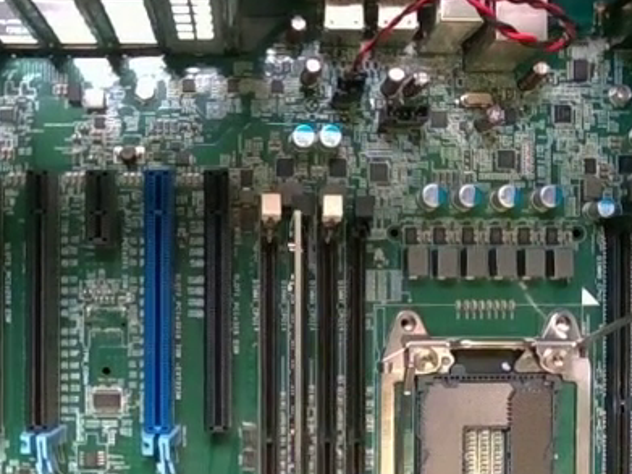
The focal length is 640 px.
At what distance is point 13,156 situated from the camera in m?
0.22

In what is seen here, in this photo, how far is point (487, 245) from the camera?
23.6cm

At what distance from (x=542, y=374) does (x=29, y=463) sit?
0.609 ft

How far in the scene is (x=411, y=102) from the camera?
0.24m

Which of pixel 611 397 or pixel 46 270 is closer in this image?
pixel 46 270

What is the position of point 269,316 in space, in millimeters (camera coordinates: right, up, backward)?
(-17, -28, -223)

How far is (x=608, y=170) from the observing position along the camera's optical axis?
0.24 meters

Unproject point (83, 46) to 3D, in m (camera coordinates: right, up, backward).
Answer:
(-0.081, 0.067, -0.221)

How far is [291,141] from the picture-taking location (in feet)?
0.75

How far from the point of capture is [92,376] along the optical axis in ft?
0.71

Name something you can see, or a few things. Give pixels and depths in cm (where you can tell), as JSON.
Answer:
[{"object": "ram", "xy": [296, 356]}, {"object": "CPU socket", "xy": [484, 447], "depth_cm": 22.9}]

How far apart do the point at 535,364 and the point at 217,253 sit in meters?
0.12

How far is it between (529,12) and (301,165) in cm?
8.7

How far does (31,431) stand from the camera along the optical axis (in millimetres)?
203

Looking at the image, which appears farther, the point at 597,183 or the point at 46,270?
the point at 597,183

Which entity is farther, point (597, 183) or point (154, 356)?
point (597, 183)

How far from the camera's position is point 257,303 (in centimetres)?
22.5

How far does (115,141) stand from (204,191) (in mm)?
38
